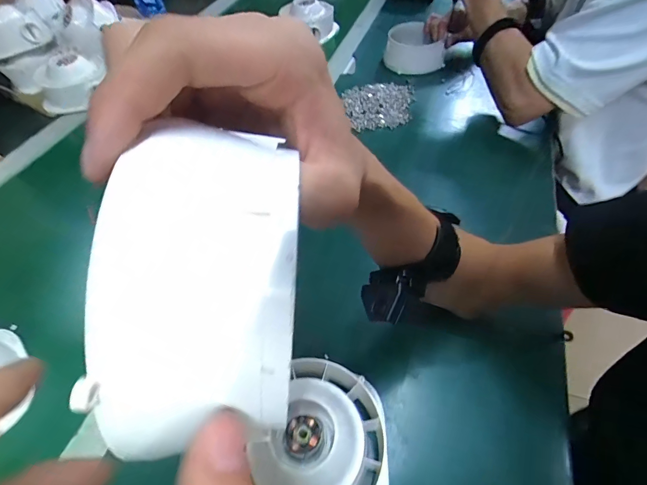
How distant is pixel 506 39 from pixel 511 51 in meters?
0.019

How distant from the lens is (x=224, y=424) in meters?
0.096

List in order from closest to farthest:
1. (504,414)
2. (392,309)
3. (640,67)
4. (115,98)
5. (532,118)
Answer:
(115,98), (392,309), (504,414), (640,67), (532,118)

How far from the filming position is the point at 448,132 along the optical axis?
0.632 m

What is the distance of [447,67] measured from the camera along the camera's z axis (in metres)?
0.678

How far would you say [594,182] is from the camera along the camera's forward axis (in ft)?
2.063

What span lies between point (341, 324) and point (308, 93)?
0.935 ft

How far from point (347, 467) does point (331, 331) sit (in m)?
0.130

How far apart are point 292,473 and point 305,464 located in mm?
11

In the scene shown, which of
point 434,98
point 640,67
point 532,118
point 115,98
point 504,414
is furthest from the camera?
point 434,98

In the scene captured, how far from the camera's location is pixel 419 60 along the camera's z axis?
66.7cm

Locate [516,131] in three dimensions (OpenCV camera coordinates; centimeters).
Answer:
(30.6, -17.6, 56.8)

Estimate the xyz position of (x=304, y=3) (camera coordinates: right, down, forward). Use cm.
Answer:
(-4.3, -53.1, 79.3)

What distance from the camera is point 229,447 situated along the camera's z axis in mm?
94

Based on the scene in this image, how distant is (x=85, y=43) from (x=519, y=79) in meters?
0.809

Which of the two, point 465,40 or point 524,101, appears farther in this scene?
point 465,40

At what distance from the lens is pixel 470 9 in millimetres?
596

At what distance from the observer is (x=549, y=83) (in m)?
0.457

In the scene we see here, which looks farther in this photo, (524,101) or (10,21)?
(10,21)

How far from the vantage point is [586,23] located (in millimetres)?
428

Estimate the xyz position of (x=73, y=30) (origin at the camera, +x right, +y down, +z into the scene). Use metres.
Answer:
(-0.494, -0.418, 0.707)

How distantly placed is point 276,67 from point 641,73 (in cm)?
56.1

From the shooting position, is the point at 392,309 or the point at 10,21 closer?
the point at 392,309
